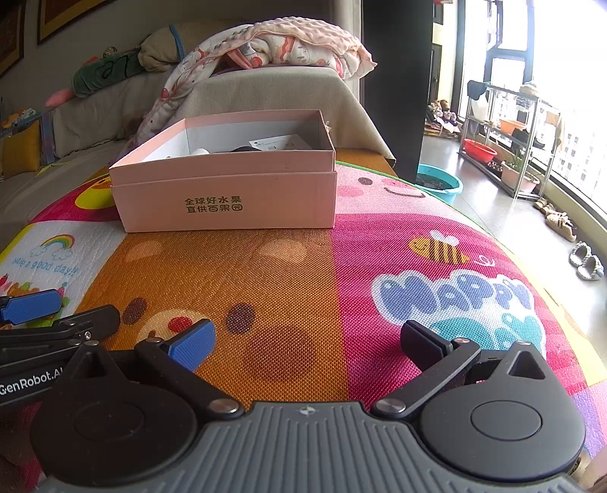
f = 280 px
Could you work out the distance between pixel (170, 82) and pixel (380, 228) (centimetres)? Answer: Approximately 50.6 centimetres
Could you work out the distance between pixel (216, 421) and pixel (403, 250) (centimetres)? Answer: Approximately 18.8 centimetres
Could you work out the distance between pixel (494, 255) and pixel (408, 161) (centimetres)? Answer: Approximately 88.7 centimetres
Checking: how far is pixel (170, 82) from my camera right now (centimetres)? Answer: Approximately 43.8 centimetres
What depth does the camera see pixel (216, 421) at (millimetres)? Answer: Approximately 50 millimetres
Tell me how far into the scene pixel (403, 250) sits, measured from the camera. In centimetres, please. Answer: Approximately 20.9 centimetres
